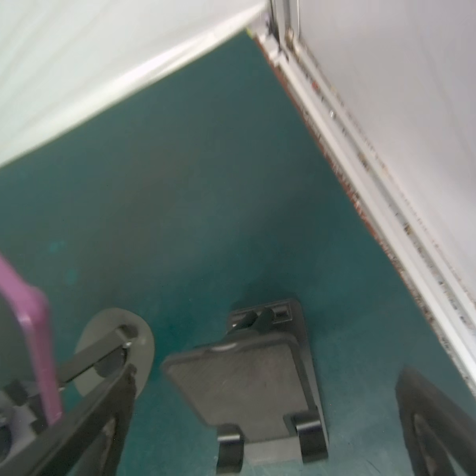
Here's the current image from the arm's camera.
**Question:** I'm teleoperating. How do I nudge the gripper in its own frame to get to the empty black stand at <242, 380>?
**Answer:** 0.010 m to the left, 0.038 m down and 0.028 m forward.

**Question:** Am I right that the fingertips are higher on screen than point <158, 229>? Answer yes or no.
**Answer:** No.

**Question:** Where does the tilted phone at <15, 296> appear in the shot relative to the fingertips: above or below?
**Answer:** Above.

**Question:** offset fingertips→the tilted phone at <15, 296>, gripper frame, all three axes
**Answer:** 0.107 m to the left, 0.011 m up and 0.030 m forward.

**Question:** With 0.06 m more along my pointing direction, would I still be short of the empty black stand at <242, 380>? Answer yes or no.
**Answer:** No.

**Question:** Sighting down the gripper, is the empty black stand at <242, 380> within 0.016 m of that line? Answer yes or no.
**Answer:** No.

